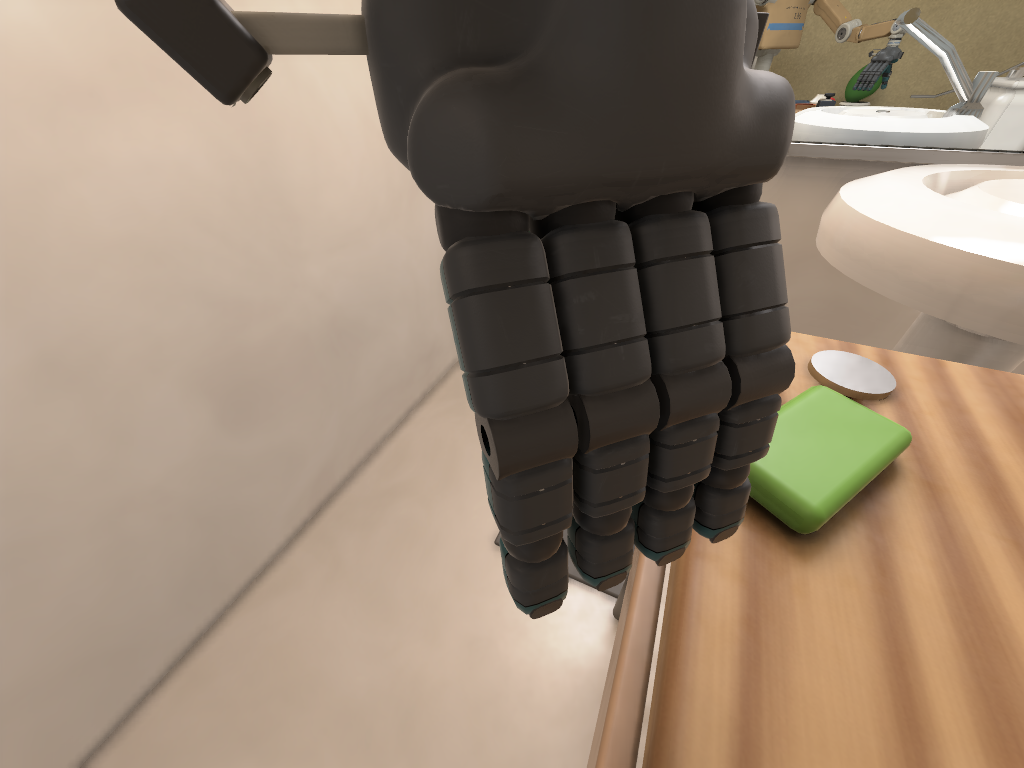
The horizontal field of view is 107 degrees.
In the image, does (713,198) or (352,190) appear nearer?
(713,198)

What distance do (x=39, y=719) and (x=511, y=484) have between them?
1.240 m

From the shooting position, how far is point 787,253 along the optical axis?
149.4cm

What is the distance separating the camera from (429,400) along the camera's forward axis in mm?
1658

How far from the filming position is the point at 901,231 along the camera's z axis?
0.626 m

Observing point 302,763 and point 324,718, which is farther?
point 324,718

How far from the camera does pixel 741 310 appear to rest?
4.85 inches

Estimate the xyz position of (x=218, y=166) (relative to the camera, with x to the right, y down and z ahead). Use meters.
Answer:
(-0.579, -0.429, 0.752)

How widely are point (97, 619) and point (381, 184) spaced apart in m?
1.217

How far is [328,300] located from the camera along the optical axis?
1.075 m

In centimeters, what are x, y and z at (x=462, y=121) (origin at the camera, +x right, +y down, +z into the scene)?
(-1.1, -5.8, 8.4)

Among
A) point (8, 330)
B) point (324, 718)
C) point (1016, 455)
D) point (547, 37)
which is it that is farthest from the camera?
point (324, 718)

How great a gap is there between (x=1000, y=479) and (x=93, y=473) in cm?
120.9

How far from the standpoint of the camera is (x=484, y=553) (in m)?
1.140

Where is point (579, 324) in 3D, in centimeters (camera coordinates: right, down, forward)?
(1.9, -1.7, 10.7)

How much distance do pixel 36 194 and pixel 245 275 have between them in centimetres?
31.4

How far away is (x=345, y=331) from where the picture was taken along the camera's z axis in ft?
3.814

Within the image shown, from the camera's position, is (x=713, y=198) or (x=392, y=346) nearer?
(x=713, y=198)

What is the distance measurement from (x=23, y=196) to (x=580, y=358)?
0.880 m

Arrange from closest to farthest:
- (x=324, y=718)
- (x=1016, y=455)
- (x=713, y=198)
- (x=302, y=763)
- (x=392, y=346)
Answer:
1. (x=713, y=198)
2. (x=1016, y=455)
3. (x=302, y=763)
4. (x=324, y=718)
5. (x=392, y=346)

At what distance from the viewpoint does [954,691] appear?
0.191 meters

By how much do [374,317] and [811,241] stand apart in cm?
162.9

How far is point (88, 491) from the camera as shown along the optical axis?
69.9cm
